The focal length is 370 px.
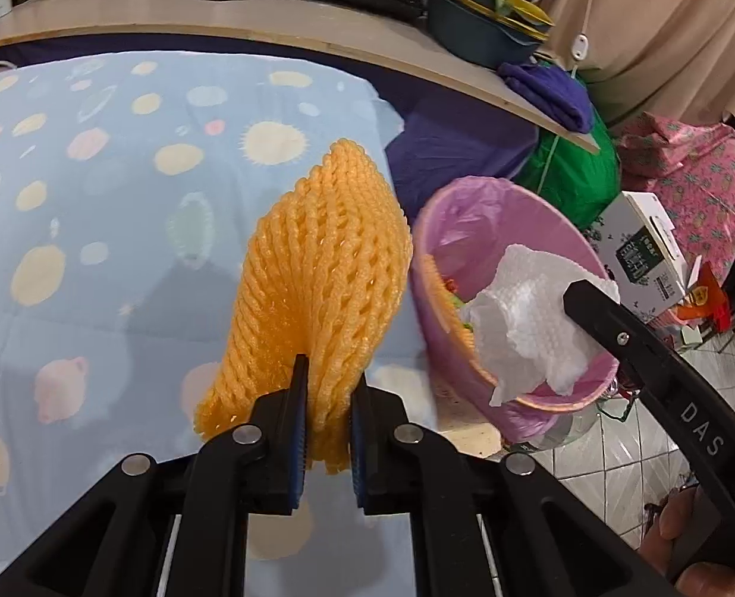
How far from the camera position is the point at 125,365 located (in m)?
0.19

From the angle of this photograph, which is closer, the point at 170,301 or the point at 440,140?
the point at 170,301

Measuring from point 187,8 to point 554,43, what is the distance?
889mm

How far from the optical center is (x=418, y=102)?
0.58 m

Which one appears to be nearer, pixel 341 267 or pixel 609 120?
pixel 341 267

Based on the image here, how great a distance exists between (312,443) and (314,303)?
41 mm

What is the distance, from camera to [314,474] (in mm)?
204

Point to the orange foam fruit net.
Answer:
[327, 299]

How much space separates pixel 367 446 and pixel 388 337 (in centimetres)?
19.4

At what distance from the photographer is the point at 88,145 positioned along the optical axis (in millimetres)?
253

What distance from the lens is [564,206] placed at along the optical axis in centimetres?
71.5

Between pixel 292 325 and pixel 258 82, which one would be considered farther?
pixel 258 82

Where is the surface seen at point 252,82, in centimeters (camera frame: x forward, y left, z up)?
(36.0, 13.1, 25.3)

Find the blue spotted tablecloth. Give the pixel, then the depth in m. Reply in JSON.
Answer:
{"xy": [30, 216], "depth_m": 0.203}

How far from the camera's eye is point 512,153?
664mm

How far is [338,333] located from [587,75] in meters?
1.12

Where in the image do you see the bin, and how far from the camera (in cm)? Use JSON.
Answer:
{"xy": [452, 204], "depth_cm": 33.9}

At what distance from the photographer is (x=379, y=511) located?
0.217 feet

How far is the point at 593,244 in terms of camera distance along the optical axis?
0.74m

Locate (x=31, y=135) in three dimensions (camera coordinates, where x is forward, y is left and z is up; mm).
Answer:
(235, 356, 168)
